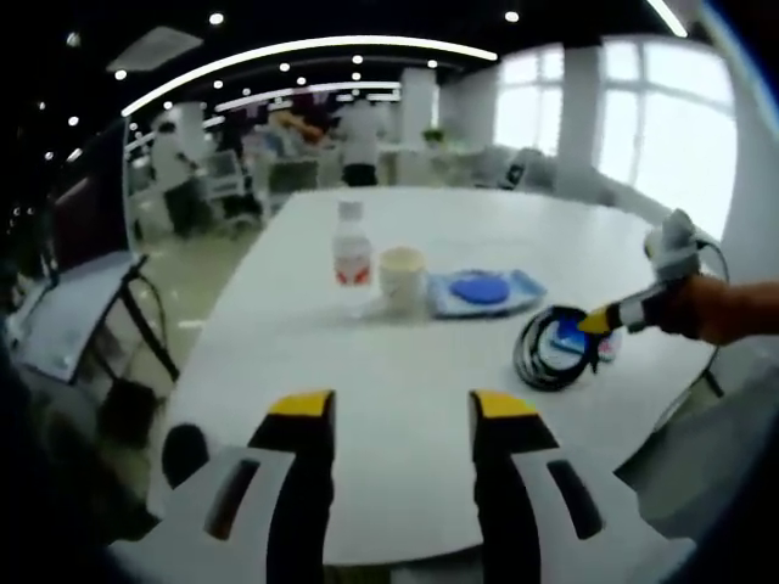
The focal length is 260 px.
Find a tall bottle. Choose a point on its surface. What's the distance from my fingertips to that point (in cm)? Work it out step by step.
Where the fingertips would meet: at (394, 386), depth ≈ 12.4 cm
Tall bottle: at (353, 250), depth ≈ 32.5 cm
Ahead = object depth − fingertip depth = 32.5 − 12.4 = 20.1 cm
Right of the fingertips ≈ -5.6 cm
Down from the fingertips ≈ -9.7 cm
Distance = √(ahead² + right² + down²) = √(20.1² + (-5.6)² + (-9.7)²) = 23.0 cm
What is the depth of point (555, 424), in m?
0.231
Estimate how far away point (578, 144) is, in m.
2.144
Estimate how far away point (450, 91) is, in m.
4.701
